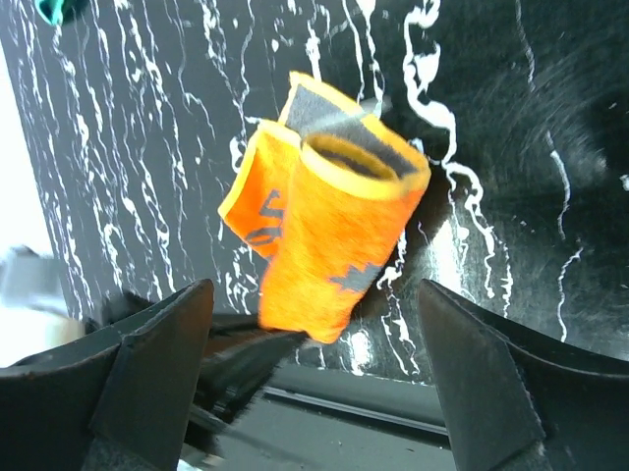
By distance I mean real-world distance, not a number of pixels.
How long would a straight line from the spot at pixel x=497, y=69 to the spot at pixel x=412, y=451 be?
The distance is about 25.5 cm.

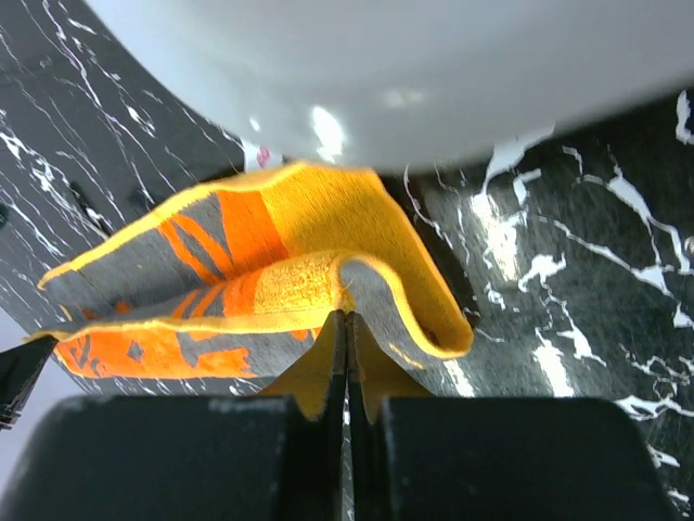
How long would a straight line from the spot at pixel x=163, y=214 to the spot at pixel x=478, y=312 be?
The distance is about 19.8 cm.

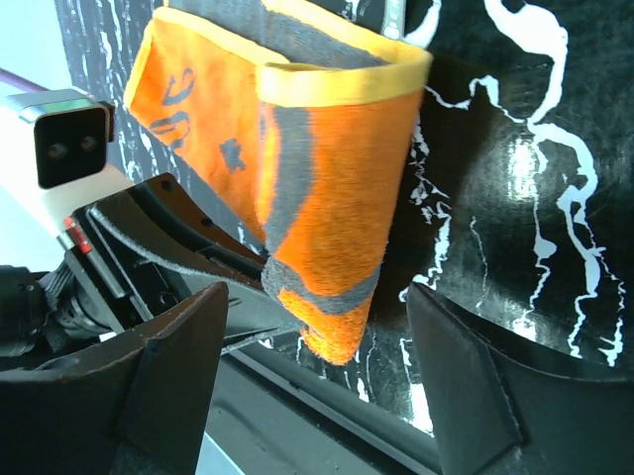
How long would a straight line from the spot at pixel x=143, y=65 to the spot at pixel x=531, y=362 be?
The distance is about 35.0 cm.

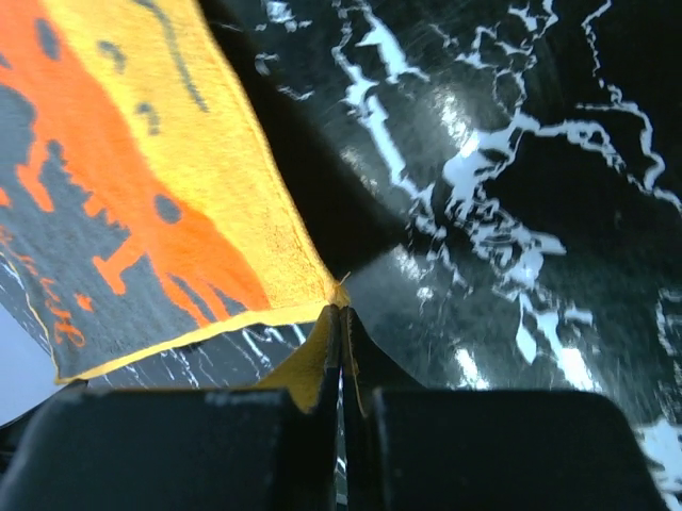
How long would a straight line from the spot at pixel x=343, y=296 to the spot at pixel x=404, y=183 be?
The distance is about 5.6 cm.

